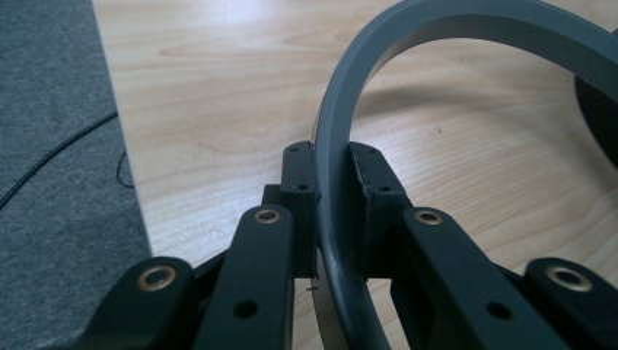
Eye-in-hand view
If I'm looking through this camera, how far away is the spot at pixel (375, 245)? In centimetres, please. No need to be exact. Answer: 8 centimeters
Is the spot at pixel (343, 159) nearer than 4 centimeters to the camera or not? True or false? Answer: false
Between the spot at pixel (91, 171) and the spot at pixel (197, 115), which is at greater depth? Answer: the spot at pixel (91, 171)
